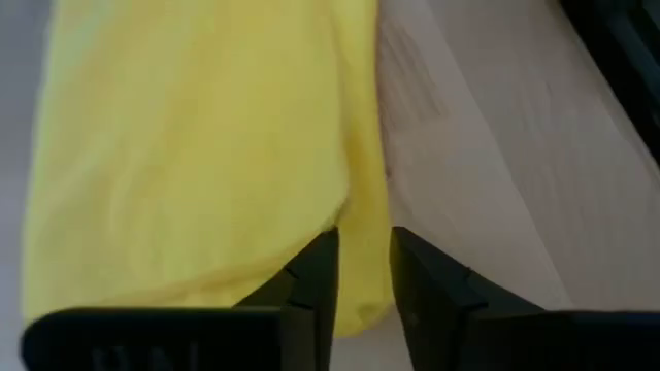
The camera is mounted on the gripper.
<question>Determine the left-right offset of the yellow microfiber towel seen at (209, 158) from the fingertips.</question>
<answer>From here, 2.8 inches to the left.</answer>
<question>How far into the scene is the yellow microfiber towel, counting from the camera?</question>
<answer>The yellow microfiber towel sits about 6.5 inches away.</answer>
